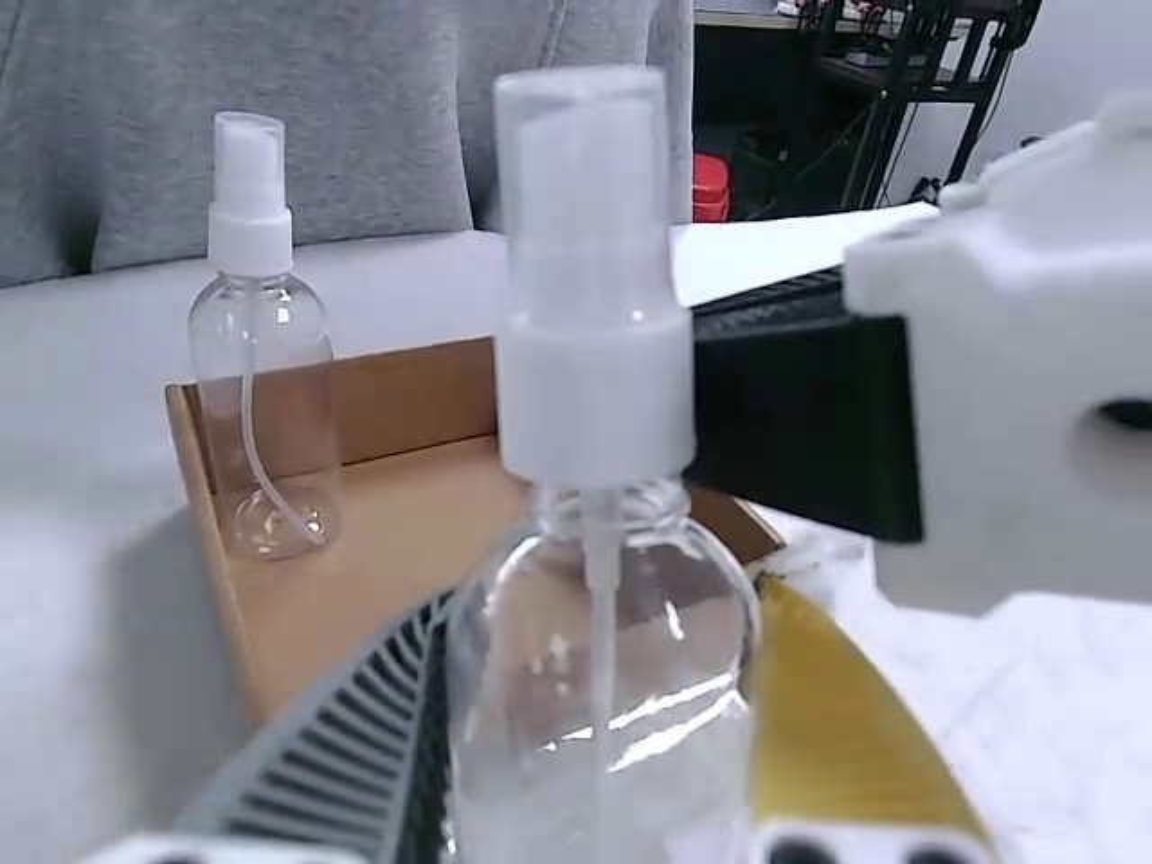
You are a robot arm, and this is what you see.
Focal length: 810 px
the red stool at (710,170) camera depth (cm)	154.7
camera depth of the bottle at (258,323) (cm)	23.5
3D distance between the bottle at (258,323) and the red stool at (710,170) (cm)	143.5
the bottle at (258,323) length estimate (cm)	14.5
